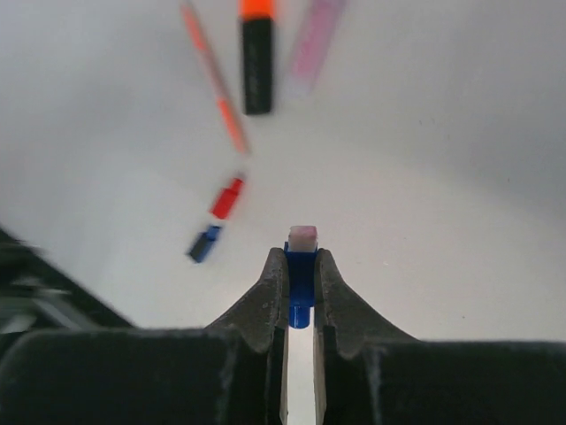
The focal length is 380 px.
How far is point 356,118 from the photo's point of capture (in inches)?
10.79

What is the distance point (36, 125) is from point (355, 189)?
1.105 feet

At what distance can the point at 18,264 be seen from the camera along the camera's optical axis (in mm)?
148

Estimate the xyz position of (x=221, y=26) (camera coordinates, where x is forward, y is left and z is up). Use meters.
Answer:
(0.317, 0.050, 0.154)

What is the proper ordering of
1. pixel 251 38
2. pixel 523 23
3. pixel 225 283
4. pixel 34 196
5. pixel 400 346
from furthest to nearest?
pixel 34 196 > pixel 225 283 > pixel 251 38 > pixel 523 23 > pixel 400 346

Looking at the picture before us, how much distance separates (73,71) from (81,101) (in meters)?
0.032

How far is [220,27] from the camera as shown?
1.041ft

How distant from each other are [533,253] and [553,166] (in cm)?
5.6

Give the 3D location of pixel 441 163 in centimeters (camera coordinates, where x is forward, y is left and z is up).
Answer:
(25.1, -10.8, 3.3)

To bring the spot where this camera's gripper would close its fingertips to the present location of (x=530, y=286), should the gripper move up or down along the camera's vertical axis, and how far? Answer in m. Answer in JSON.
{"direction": "down", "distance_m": 0.030}

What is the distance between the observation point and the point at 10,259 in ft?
0.474

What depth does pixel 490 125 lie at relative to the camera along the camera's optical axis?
0.785 feet

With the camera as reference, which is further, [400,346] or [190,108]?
[190,108]

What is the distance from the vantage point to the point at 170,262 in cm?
34.1

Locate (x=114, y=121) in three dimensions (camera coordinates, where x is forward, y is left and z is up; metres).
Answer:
(0.363, 0.156, 0.084)

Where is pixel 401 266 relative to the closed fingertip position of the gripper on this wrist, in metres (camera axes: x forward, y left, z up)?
(0.114, -0.075, -0.021)

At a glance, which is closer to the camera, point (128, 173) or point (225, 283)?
point (225, 283)

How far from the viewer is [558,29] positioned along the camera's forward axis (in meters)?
0.223

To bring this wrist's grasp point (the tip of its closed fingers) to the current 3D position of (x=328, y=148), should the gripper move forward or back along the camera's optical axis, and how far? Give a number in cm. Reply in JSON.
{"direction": "forward", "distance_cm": 13.4}

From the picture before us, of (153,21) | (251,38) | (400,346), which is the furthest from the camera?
(153,21)

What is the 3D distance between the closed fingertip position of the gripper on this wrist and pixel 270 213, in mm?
155

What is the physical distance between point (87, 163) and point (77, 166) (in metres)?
0.013

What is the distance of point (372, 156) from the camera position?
270mm

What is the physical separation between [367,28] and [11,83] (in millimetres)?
375

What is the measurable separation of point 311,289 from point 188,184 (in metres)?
0.251

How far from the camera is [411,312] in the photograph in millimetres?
261

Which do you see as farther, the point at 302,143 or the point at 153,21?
the point at 153,21
